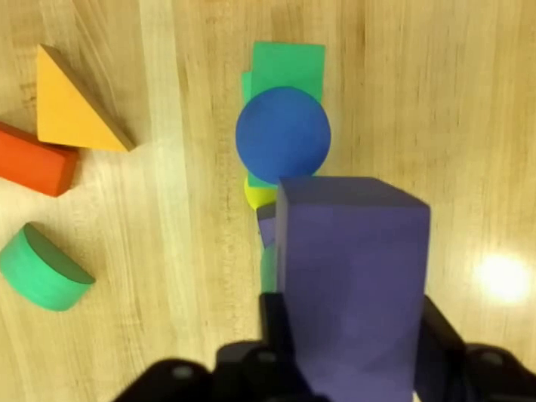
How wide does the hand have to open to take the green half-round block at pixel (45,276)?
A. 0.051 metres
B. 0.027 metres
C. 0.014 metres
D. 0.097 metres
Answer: A. 0.051 metres
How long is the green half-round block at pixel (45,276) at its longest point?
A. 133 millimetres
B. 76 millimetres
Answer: B. 76 millimetres
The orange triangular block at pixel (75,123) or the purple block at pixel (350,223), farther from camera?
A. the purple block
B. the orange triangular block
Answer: B. the orange triangular block
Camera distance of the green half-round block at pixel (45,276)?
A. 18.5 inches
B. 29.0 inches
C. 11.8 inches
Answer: A. 18.5 inches
